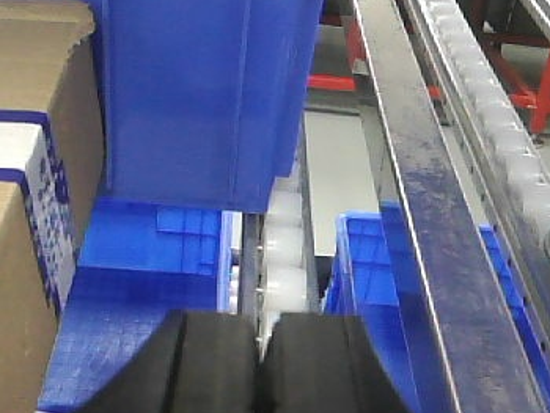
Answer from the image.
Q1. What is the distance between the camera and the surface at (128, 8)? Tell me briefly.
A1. Close to 35.7 cm.

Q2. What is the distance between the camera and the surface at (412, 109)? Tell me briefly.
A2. Close to 52.3 cm.

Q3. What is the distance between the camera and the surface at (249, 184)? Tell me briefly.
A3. Close to 43.1 cm.

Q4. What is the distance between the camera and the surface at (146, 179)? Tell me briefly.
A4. Close to 42.6 cm.

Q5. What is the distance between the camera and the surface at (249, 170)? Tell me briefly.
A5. Close to 42.4 cm.

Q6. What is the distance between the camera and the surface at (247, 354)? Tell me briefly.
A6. Close to 10.9 cm.

